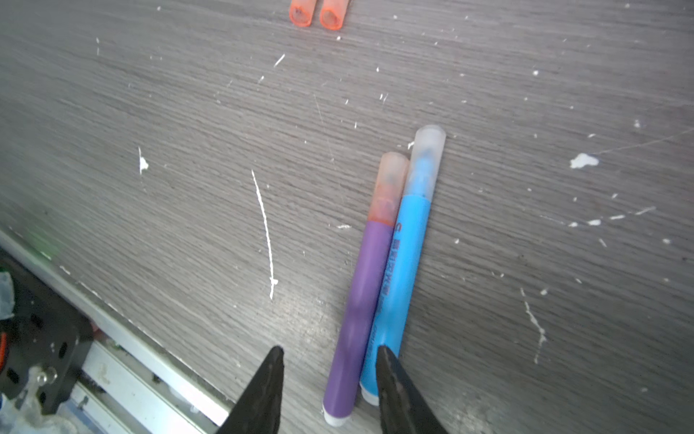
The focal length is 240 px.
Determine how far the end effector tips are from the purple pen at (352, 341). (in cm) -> About 2.5 cm.
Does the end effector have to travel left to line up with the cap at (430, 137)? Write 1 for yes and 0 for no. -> 0
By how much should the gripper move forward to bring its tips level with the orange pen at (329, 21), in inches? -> Looks like 5.1 in.
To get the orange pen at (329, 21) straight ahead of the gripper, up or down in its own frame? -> It's up in the gripper's frame.
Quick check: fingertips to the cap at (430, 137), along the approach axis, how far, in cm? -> 6.5 cm in the pointing direction.
